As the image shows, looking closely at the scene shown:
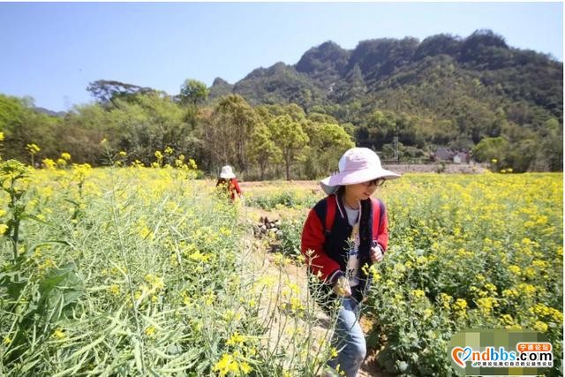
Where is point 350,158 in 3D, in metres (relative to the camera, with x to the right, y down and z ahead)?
(0.46, -0.20, 1.99)

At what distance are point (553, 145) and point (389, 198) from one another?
121 feet

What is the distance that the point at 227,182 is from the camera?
5008 millimetres

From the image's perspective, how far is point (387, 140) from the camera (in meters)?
66.6

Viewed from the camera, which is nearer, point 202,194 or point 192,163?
point 202,194

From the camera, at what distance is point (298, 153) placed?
2372 cm

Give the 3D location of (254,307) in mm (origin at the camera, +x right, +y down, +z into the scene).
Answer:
(-141, 602, 1485)

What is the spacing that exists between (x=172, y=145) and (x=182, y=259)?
22.5 meters

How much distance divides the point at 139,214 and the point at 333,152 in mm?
23051

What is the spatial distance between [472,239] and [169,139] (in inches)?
889

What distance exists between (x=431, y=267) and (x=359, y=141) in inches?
2601

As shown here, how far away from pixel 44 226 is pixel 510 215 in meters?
5.66

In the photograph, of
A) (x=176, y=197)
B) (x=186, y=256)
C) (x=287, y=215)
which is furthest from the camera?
(x=287, y=215)

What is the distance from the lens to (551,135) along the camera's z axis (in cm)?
3634

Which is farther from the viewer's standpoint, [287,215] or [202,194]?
[287,215]

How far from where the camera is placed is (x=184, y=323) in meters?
1.33

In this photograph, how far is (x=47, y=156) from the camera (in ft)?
59.3

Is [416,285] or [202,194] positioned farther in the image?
[202,194]

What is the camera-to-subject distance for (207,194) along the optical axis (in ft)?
14.6

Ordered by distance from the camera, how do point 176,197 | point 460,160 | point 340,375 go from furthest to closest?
1. point 460,160
2. point 176,197
3. point 340,375

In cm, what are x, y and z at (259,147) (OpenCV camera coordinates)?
(-174, -302, 2188)

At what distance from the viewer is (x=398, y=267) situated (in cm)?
254

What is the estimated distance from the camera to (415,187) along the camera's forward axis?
10211mm
